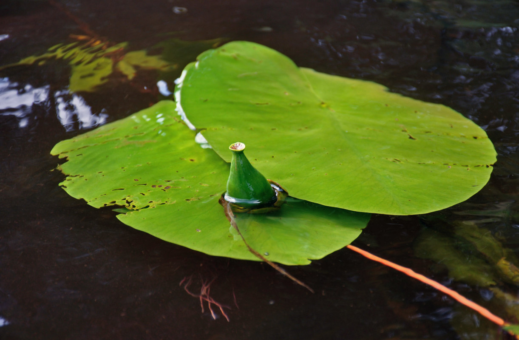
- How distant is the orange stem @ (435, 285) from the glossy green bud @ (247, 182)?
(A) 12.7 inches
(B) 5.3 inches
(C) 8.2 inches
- B
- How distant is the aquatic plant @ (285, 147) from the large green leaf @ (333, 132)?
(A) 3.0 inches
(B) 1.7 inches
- B
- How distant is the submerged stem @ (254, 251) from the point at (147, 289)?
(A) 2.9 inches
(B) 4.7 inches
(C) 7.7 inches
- A
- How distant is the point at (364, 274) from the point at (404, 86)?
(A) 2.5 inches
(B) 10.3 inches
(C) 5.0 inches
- B
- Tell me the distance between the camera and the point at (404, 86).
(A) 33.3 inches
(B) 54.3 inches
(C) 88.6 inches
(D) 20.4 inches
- D
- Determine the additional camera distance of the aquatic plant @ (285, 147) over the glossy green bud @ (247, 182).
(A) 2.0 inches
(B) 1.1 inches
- A
